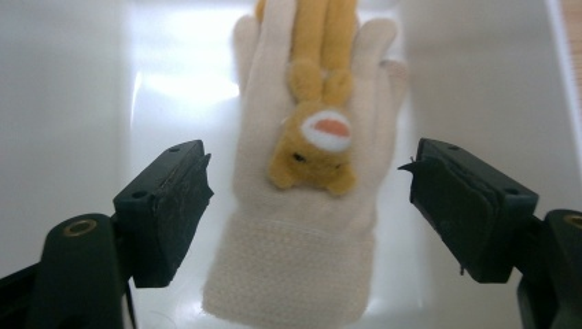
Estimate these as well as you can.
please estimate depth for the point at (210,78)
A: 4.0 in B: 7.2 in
B
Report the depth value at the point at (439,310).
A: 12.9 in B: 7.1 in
B
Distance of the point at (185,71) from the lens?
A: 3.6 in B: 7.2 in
B
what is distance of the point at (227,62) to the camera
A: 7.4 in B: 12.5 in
A
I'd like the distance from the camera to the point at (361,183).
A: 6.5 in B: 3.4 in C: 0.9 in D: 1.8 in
A
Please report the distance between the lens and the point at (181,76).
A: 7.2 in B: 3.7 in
A
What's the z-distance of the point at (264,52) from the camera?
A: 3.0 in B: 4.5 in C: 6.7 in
C
